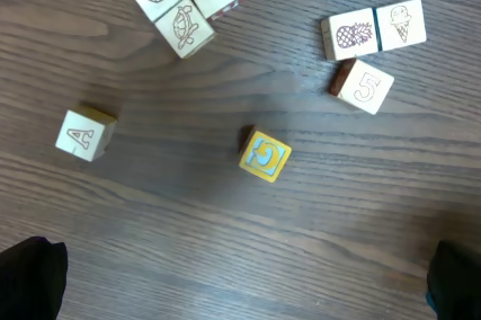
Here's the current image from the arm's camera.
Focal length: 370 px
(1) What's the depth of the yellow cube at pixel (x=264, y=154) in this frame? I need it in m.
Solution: 0.265
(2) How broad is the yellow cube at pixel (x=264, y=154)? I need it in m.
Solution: 0.030
